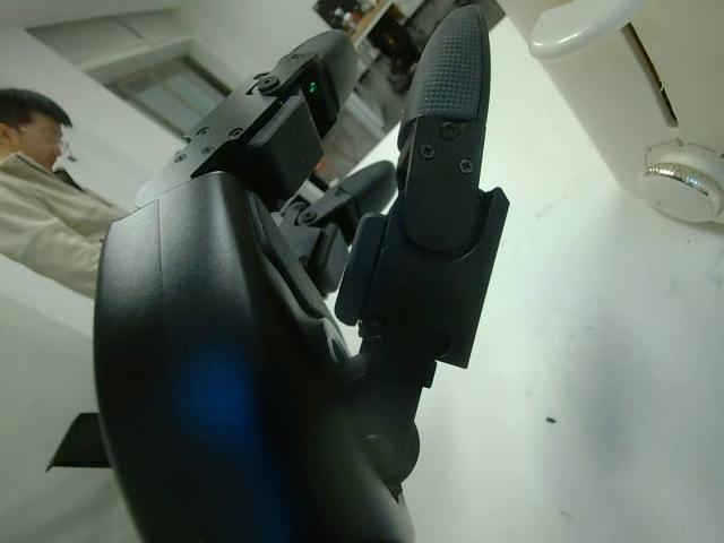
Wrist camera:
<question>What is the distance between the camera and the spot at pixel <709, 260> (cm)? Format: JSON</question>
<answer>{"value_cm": 12.0}</answer>
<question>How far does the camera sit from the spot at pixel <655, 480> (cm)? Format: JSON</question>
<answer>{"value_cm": 10.4}</answer>
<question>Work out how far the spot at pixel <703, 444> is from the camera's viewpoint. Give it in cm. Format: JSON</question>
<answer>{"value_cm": 9.9}</answer>
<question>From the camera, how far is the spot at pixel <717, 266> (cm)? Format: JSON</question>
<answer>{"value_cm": 11.7}</answer>
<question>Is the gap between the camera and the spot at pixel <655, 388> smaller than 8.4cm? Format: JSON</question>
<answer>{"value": false}</answer>
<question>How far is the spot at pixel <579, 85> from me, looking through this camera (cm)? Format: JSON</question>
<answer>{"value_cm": 11.6}</answer>
